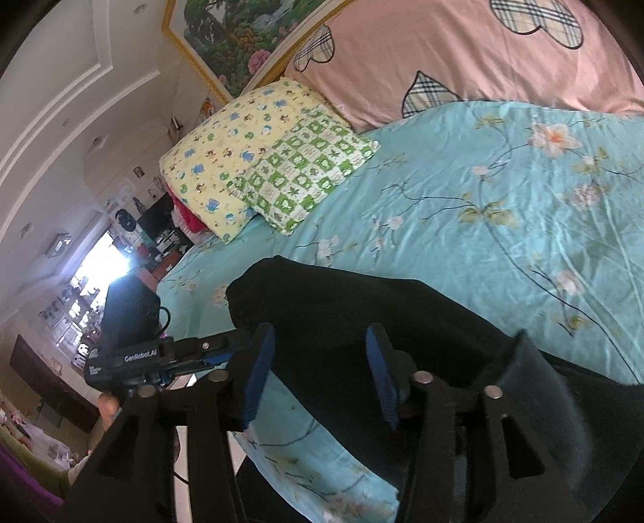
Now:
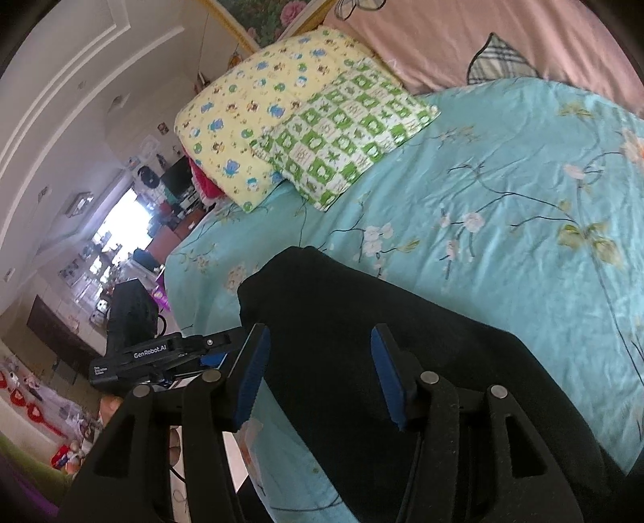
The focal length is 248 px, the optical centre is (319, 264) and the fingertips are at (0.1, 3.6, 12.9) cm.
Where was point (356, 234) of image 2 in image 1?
[313, 246]
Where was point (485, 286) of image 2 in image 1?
[402, 261]
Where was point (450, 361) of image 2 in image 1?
[385, 312]
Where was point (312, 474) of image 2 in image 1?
[291, 411]
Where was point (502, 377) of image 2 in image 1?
[423, 313]
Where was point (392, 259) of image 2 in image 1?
[338, 258]
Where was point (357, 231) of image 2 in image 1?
[313, 245]
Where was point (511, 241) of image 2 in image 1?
[422, 229]
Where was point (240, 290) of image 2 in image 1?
[227, 292]
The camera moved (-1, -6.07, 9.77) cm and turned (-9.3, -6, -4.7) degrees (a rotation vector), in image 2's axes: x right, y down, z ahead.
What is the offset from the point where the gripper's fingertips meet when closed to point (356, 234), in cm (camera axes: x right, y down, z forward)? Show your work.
In image 1: (313, 246)
Lens distortion: small
Corrected for the turn = (313, 246) rotated by (9.3, 6, 4.7) degrees = (342, 205)
Parallax in y = 205 - 234 = -29 px
Pixels from centre = 205 - 264 = -59 px
Depth = (focal length × move down - pixels from centre × move ahead) / parallax = (248 × (-6.07) - (-59) × 9.77) / (-29) = (-1505.36 - (-576.43)) / (-29) = -928.93 / (-29) = 32.0 cm
Right of the camera = (x - centre x) × depth / focal length = (356 - 319) × 32.0 / 248 = 4.8 cm
Down from the camera = (y - centre y) × depth / focal length = (234 - 264) × 32.0 / 248 = -3.9 cm
Offset = (right, down, depth) - fingertips = (4.8, -3.9, 32.0) - (0.1, 3.6, 12.9) = (4.7, -7.5, 19.1) cm
Between the fingers? no
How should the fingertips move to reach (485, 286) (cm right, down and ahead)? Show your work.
In image 1: (402, 261)
Lens distortion: too large to triangulate
Depth by eye ≈ 18.0 cm
Right of the camera ≈ 14.4 cm
Down from the camera ≈ 1.9 cm
Offset = (right, down, depth) - fingertips = (14.4, 1.9, 18.0) - (0.1, 3.6, 12.9) = (14.3, -1.7, 5.1) cm
Between the fingers? no
